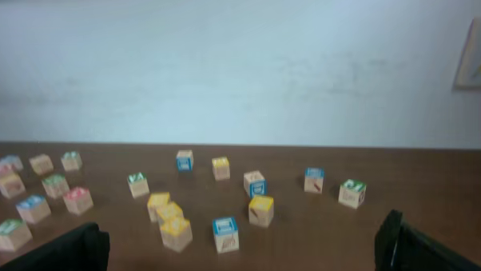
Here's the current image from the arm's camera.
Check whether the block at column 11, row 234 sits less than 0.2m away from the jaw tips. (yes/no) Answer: no
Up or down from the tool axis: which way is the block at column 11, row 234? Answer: down
